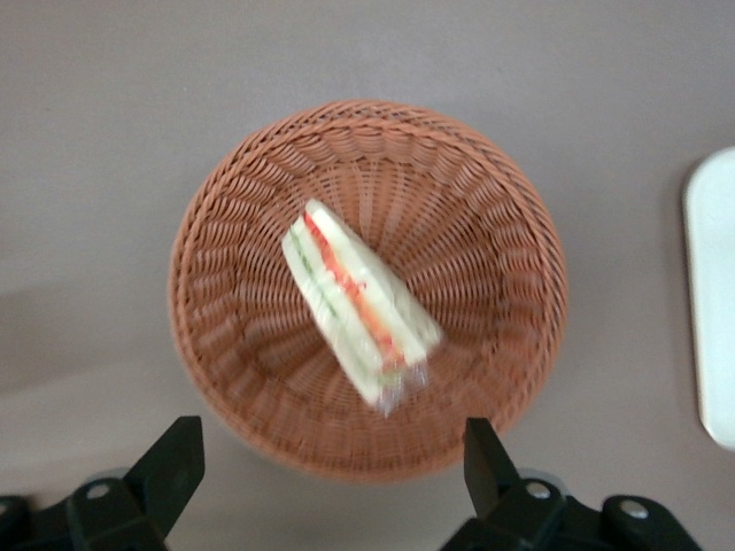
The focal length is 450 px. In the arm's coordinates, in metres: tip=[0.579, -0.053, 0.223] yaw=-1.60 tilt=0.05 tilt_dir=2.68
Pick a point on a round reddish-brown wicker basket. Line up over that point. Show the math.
Round reddish-brown wicker basket: pixel (432, 195)
Going straight down, the gripper lands at: (353, 328)
Offset right in the picture ≈ 0.059 m
Offset up in the picture ≈ 0.079 m
Picture right, in the arm's axes = (cos(yaw), sin(yaw)) = (cos(-1.60), sin(-1.60)) = (-0.029, -1.000)
Picture up, in the arm's axes = (-sin(yaw), cos(yaw)) = (1.000, -0.029)
Move = offset right × picture right + offset up × picture up = 0.059 × (-0.029, -1.000) + 0.079 × (1.000, -0.029) = (0.077, -0.061) m
Goal = tip + move = (0.579, -0.053) + (0.077, -0.061) = (0.656, -0.114) m
Distance to move = √(0.077² + (-0.061)²) = 0.098 m
Lined up before the move (within 0.02 m)? 0.098 ≥ 0.02, so no
